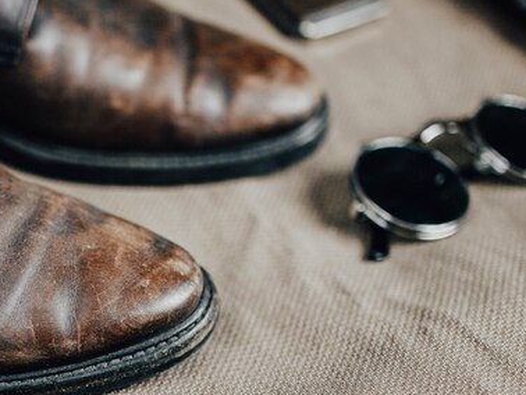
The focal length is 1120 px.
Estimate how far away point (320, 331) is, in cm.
39.4
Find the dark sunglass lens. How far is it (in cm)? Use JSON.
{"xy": [412, 185], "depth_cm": 42.7}
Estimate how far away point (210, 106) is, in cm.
43.2
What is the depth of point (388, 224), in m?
0.417
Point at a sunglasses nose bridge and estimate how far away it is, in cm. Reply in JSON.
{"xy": [452, 143], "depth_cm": 45.9}
